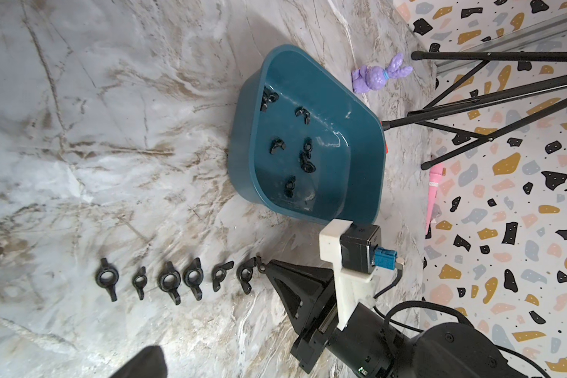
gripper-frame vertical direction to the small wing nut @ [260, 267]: down
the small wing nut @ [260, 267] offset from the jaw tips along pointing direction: 19.6 cm
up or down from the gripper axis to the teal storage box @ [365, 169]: down
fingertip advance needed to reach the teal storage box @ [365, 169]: 33.4 cm
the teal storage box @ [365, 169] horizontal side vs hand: right
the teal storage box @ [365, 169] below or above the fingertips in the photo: above
